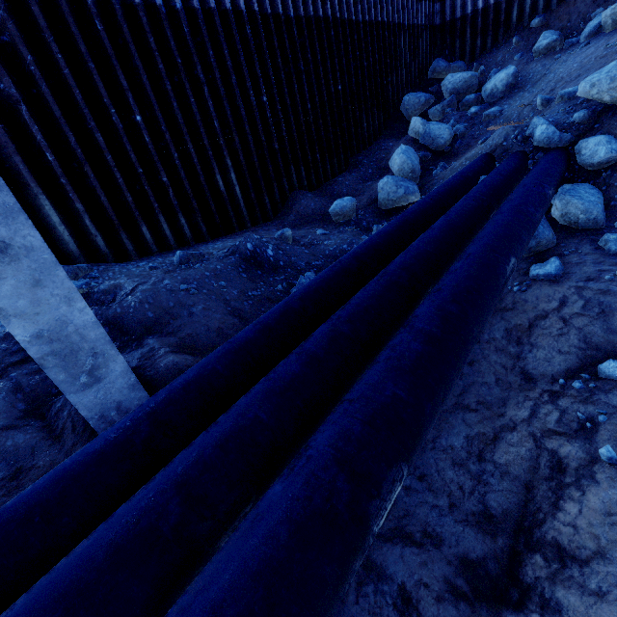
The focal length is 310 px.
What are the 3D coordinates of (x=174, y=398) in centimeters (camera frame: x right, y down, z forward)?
(-122, 82, 279)

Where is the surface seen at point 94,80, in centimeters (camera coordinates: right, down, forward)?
(-433, -462, 626)

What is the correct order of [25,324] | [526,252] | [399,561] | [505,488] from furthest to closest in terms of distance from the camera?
[526,252], [505,488], [399,561], [25,324]

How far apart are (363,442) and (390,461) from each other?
8.2 inches

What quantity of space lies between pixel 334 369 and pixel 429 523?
2.14m

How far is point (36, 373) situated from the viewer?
168 inches

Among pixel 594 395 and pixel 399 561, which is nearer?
pixel 399 561

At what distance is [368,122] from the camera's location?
1354cm

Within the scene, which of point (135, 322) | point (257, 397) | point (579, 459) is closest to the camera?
point (257, 397)

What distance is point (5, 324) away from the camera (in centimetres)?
266

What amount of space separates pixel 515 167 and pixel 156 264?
8429 mm

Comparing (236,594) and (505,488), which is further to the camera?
(505,488)

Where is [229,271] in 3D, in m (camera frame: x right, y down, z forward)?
(-1.57, -0.74, 6.18)

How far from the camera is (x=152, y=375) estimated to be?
3982mm

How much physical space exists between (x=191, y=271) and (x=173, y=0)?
21.4ft

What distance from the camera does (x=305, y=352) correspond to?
2918 millimetres

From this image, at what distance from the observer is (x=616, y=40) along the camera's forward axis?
964cm

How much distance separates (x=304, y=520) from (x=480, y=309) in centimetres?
257

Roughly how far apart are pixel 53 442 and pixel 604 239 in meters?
9.05

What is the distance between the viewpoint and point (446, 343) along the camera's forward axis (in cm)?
272

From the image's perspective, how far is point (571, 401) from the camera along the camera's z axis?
3.76 meters

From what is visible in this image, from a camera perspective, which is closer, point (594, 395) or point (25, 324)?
point (25, 324)

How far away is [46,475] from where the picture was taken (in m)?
2.35
